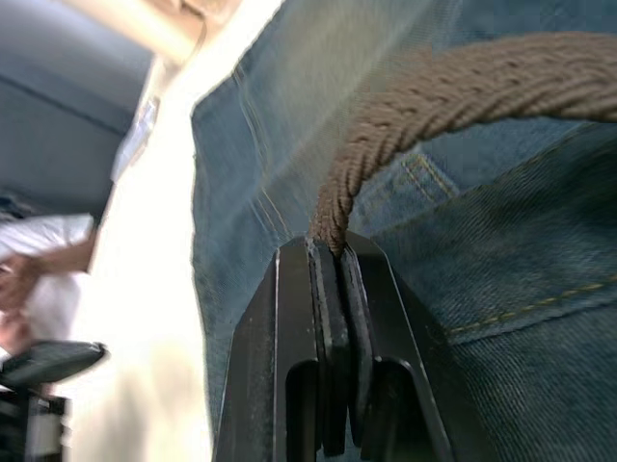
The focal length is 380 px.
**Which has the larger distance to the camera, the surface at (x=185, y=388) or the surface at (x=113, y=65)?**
The surface at (x=113, y=65)

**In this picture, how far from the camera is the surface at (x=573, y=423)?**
0.075 m

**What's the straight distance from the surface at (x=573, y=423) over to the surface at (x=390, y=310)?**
0.049 m

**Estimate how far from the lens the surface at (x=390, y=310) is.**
0.064 m

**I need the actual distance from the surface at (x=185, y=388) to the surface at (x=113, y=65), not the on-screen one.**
0.849 m

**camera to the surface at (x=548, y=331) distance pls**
0.083 m

